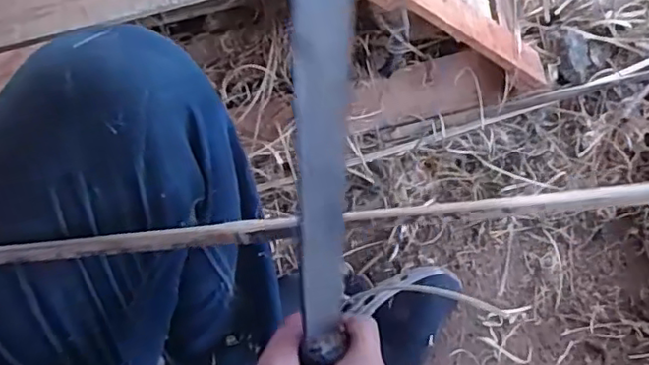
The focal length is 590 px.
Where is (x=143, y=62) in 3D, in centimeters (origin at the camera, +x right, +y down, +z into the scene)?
(-11.0, -7.4, 38.8)

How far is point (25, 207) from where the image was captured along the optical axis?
0.390 metres

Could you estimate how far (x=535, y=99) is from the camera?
72.8 centimetres

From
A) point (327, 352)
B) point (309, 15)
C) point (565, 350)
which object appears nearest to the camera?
point (309, 15)

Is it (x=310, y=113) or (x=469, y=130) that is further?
(x=469, y=130)

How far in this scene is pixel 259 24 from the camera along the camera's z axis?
2.747 feet

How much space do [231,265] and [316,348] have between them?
0.185 m

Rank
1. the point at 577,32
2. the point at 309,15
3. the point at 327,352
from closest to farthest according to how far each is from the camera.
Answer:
the point at 309,15
the point at 327,352
the point at 577,32

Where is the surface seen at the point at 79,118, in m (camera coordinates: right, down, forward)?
(-0.142, -0.037, 0.371)

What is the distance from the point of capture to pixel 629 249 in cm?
71.5

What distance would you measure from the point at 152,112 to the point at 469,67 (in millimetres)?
500

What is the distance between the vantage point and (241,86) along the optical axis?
2.680ft

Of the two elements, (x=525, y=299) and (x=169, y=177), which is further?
(x=525, y=299)

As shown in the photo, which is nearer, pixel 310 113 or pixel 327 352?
pixel 310 113

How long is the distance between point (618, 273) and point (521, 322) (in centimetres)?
14.3

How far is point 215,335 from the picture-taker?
59.7cm

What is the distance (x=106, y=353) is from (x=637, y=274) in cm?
61.6

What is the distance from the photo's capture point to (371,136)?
0.774 metres

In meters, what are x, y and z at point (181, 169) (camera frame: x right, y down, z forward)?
(-0.093, -0.008, 0.409)

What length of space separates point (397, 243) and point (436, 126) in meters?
0.161

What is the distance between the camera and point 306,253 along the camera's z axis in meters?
0.311

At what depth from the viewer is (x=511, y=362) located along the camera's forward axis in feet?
2.248

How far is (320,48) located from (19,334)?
12.16 inches
